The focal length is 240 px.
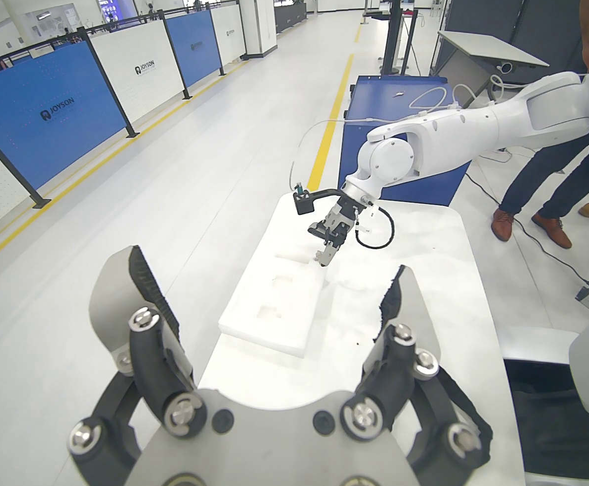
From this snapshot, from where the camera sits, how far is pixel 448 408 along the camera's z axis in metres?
0.07

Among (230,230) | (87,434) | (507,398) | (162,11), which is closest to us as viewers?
(87,434)

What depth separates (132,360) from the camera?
6.7cm

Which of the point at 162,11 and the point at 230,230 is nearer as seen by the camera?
the point at 230,230

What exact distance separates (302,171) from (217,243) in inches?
40.82

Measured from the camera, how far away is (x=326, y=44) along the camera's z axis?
5937mm

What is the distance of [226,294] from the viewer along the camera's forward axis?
1.30 metres

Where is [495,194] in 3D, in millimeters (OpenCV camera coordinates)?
(1535, -371, 1864)

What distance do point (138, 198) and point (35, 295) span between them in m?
1.04

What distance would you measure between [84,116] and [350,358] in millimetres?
3447

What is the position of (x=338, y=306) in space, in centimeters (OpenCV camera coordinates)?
(10.7, 15.3, 57.9)

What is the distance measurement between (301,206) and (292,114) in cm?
297.4

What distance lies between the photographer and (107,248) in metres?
1.58

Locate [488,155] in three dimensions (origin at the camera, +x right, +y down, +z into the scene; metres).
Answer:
(1.789, -0.810, 2.259)

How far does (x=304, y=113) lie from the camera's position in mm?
3040

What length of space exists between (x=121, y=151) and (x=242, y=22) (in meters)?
4.50

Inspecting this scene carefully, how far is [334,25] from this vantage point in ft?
21.79

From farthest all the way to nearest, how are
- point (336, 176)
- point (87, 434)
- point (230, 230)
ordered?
1. point (336, 176)
2. point (230, 230)
3. point (87, 434)

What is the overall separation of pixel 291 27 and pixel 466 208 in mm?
7958

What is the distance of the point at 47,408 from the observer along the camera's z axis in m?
0.87

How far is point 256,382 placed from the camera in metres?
0.46

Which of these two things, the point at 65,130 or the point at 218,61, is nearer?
the point at 65,130
